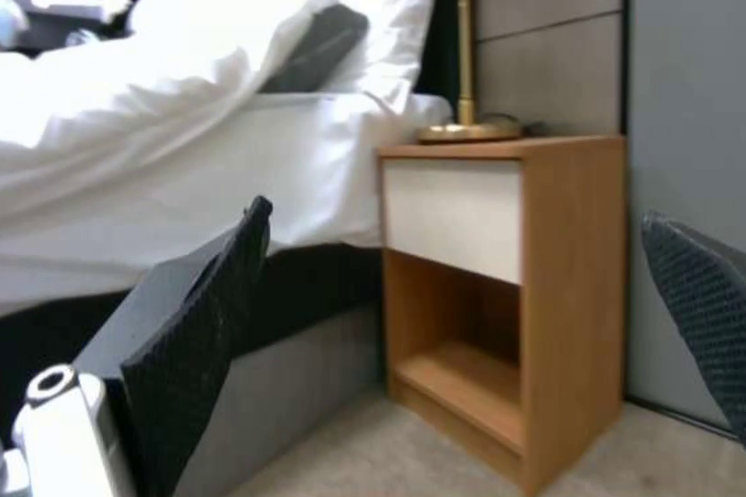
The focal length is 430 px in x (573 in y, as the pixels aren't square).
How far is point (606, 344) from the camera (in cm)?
81.8
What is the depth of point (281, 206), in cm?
74.4
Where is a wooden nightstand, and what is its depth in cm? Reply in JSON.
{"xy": [506, 252], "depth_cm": 66.6}
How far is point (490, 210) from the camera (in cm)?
67.9
